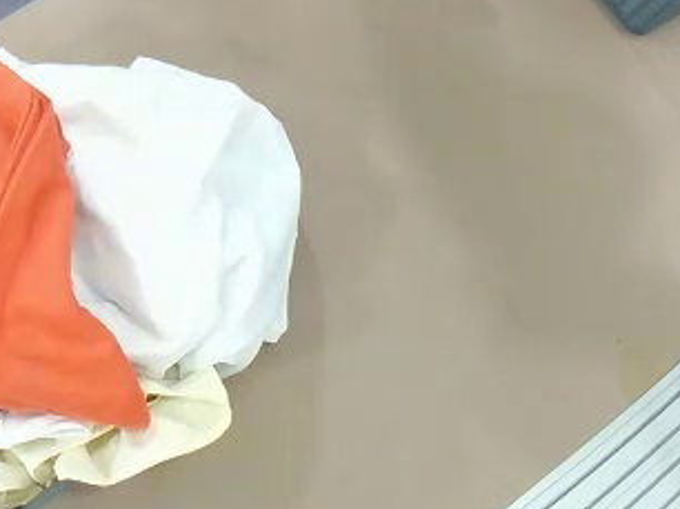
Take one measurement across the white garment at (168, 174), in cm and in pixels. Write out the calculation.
True size ~ 22.1 cm
Opposite edges: (132, 66), (234, 372)
Size in the image = sqrt((234 - 132)**2 + (372 - 66)**2) = 323 px
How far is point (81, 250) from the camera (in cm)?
48.4
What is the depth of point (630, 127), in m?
0.691
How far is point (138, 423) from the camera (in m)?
0.462
